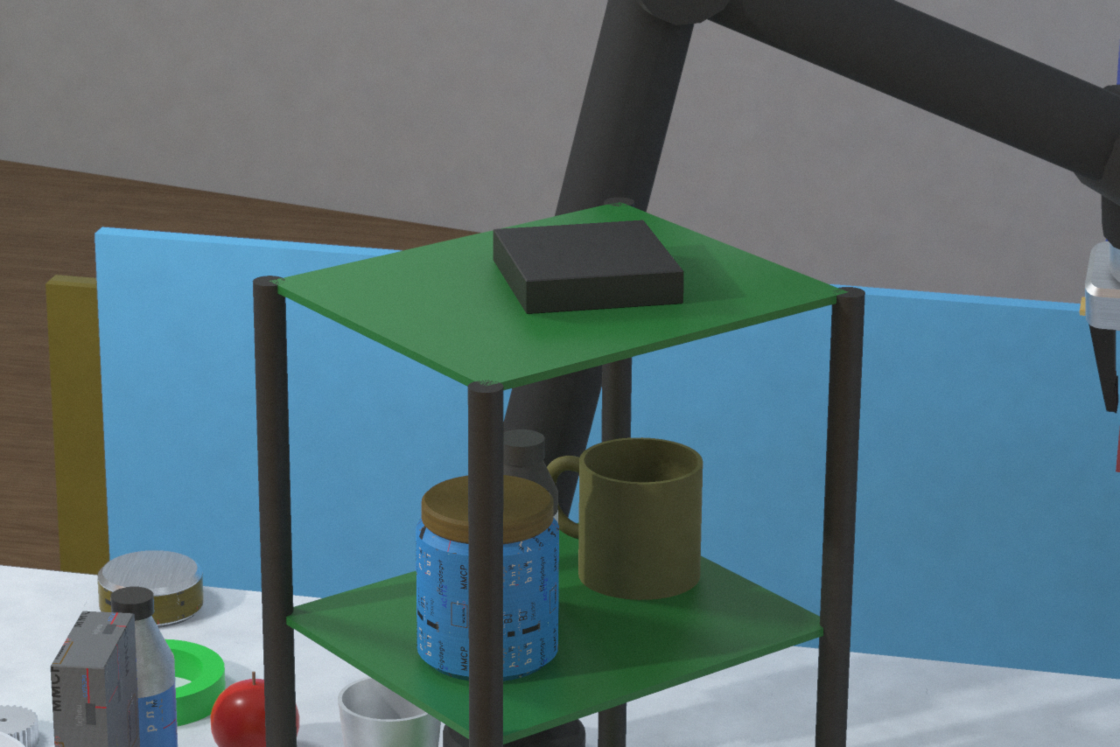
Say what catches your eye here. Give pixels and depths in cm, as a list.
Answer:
- jar (520, 578): 196.4 cm
- can (159, 576): 261.2 cm

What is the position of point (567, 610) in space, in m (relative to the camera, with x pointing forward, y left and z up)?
(2.089, -0.005, -0.154)

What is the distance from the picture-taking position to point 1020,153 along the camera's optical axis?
5.353 meters

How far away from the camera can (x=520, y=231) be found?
79.96 inches

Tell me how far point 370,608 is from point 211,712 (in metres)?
0.409

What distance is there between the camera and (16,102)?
6191 mm

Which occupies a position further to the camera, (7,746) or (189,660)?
(189,660)

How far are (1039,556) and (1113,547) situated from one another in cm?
6.7

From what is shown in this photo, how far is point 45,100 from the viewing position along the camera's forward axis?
6160 mm

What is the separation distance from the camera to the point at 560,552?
2.176 meters

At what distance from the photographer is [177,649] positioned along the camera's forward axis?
251.0 centimetres

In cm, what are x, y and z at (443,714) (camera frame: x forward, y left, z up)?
(194.8, 7.1, -20.6)

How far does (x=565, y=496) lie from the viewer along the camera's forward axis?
7.494 feet

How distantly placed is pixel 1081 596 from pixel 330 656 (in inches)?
28.75

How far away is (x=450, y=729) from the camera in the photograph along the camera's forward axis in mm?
2361

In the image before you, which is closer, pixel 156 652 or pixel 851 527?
pixel 851 527

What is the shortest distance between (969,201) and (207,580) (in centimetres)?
260.0

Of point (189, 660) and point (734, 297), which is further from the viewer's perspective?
point (189, 660)
